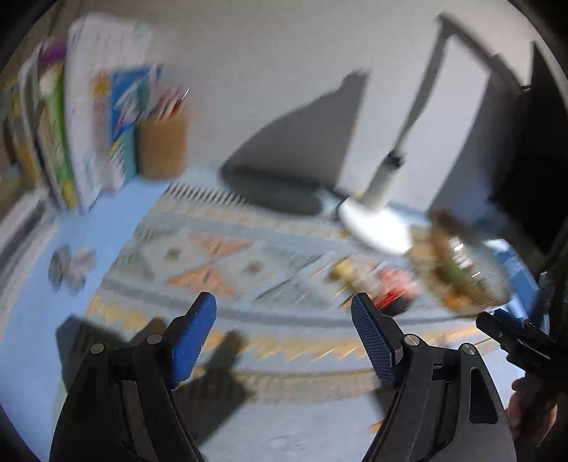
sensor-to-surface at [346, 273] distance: 27.6 cm.
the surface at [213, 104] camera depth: 33.3 cm.
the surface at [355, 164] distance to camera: 41.4 cm.
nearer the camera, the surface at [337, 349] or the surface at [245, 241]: The surface at [337, 349].
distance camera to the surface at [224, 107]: 33.7 cm.
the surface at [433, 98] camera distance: 29.4 cm.
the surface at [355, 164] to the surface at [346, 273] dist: 24.9 cm.
